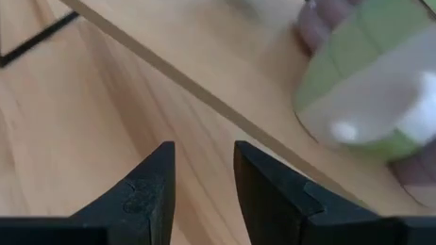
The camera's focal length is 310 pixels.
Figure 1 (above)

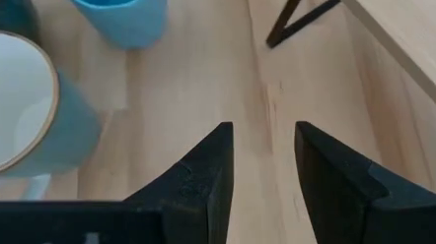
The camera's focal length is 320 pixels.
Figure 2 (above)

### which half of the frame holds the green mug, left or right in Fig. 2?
Left

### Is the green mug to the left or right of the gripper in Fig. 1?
Right

